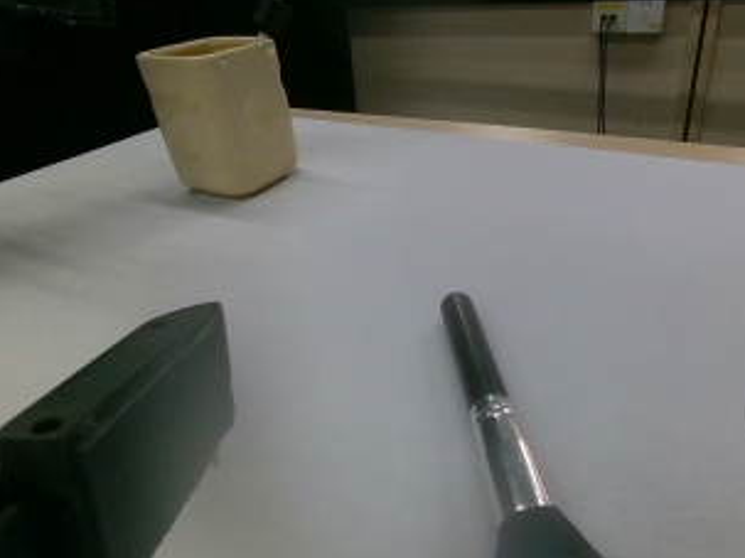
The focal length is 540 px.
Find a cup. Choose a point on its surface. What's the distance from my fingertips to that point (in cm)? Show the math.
Where the fingertips would meet: at (481, 315), depth ≈ 11.2 cm
Cup: at (212, 74), depth ≈ 37.2 cm
Ahead = object depth − fingertip depth = 37.2 − 11.2 = 26.0 cm
Right of the fingertips ≈ -16.7 cm
Down from the fingertips ≈ -15.3 cm
Total distance = √(ahead² + right² + down²) = √(26.0² + (-16.7)² + (-15.3)²) = 34.5 cm
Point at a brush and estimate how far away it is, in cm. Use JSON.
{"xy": [547, 551], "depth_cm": 14.1}
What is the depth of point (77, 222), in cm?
41.5
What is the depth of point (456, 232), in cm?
34.7
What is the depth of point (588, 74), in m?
1.443
